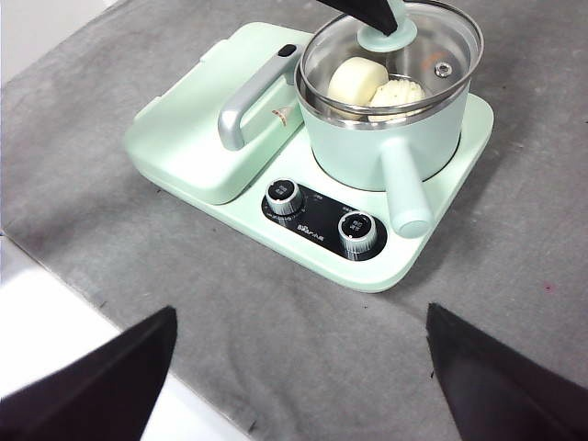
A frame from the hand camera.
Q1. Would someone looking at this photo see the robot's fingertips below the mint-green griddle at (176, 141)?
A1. yes

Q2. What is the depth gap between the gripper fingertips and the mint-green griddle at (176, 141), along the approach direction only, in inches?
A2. roughly 13.4 inches

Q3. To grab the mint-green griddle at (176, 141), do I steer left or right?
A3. left

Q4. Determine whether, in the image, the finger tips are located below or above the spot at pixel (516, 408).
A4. above

